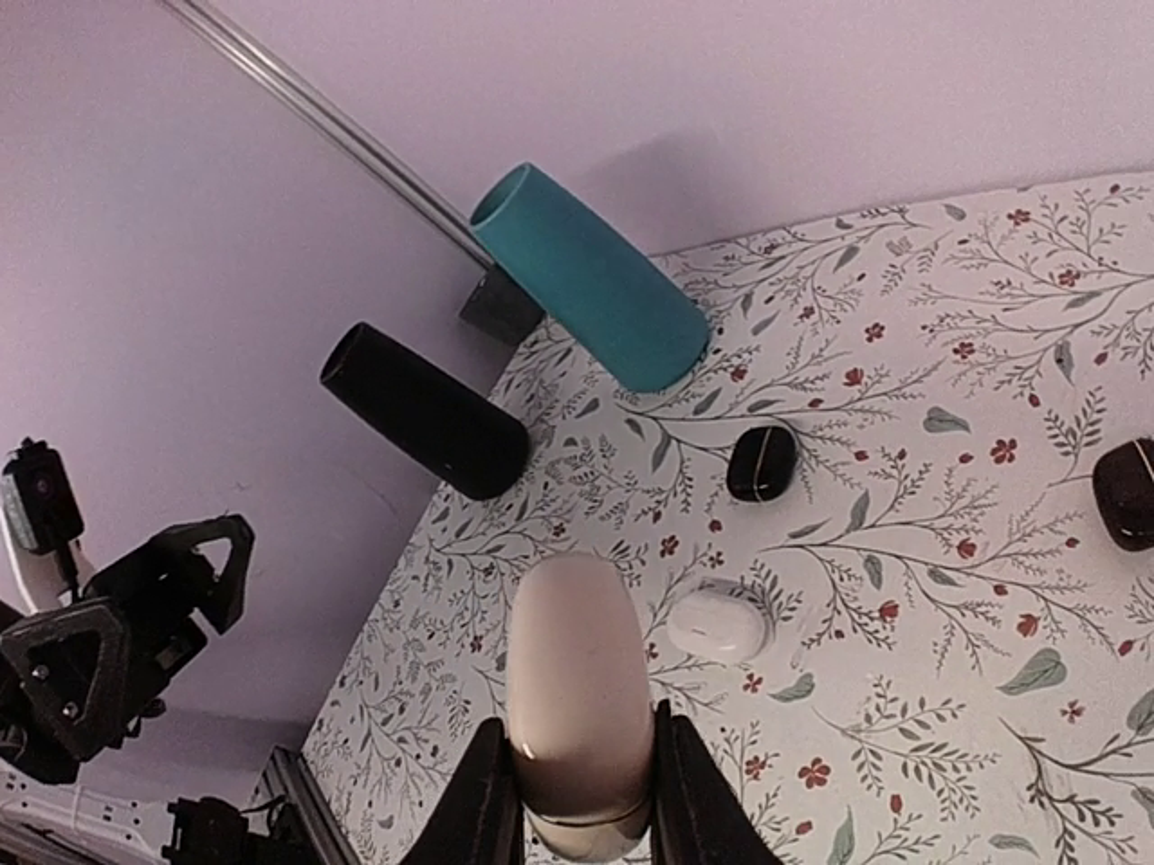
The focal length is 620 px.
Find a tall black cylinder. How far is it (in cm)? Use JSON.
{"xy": [415, 404], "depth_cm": 56.0}
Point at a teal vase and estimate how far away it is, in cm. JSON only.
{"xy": [559, 251], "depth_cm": 44.3}
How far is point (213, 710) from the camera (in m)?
0.622
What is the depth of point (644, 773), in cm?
7.4
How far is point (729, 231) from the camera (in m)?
0.590
